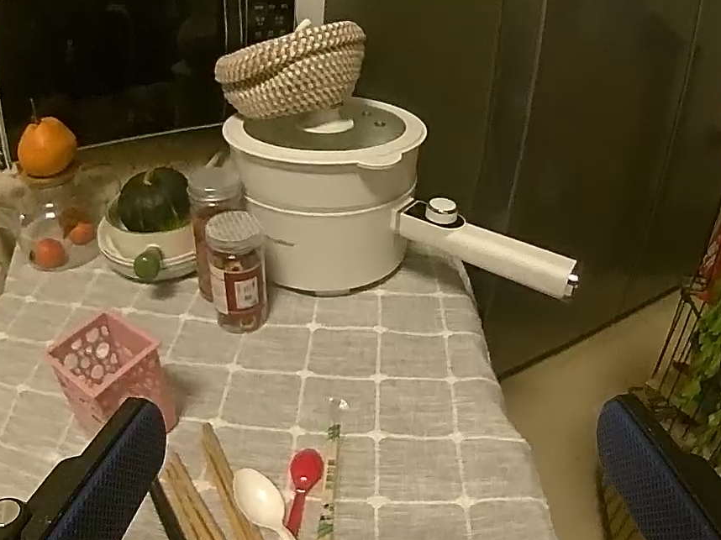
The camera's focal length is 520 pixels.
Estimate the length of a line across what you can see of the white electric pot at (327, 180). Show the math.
True size ≈ 19.0 cm
Edges: (398, 264), (401, 108)
Size in pixels = √((401 − 398)² + (264 − 108)²) = 156 px
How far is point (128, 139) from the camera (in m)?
0.660
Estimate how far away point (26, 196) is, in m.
0.548
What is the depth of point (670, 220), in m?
0.976
